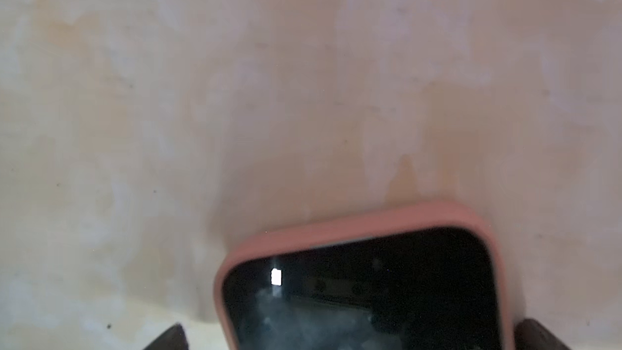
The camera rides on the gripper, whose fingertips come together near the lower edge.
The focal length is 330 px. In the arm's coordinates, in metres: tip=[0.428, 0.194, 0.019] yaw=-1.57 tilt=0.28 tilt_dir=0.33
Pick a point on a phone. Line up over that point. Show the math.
Phone: at (362, 310)
Going straight down, the gripper lands at: (347, 339)
Error right in the image ≈ 0.005 m
Error up in the image ≈ 0.011 m
Image right, in the arm's axes = (cos(yaw), sin(yaw)) = (cos(-1.57), sin(-1.57)) = (0.001, -1.000)
Image up, in the arm's axes = (-sin(yaw), cos(yaw)) = (1.000, 0.001)
Move = error right × image right + error up × image up = 0.005 × (0.001, -1.000) + 0.011 × (1.000, 0.001) = (0.011, -0.005) m
Goal = tip + move = (0.428, 0.194) + (0.011, -0.005) = (0.439, 0.189) m
Distance to move = √(0.011² + (-0.005)²) = 0.012 m
Lined up to begin with (within 0.02 m)? 0.012 < 0.02, so yes
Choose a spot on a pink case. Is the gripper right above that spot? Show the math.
Pink case: at (429, 215)
Going straight down, the gripper lands at: (347, 339)
Error right in the image ≈ 0.021 m
Error up in the image ≈ 0.036 m
Image right, in the arm's axes = (cos(yaw), sin(yaw)) = (cos(-1.57), sin(-1.57)) = (0.001, -1.000)
Image up, in the arm's axes = (-sin(yaw), cos(yaw)) = (1.000, 0.001)
Move = error right × image right + error up × image up = 0.021 × (0.001, -1.000) + 0.036 × (1.000, 0.001) = (0.036, -0.021) m
Goal = tip + move = (0.428, 0.194) + (0.036, -0.021) = (0.464, 0.173) m
Distance to move = √(0.036² + (-0.021)²) = 0.042 m
Lined up (within 0.02 m)? 0.042 ≥ 0.02, so no
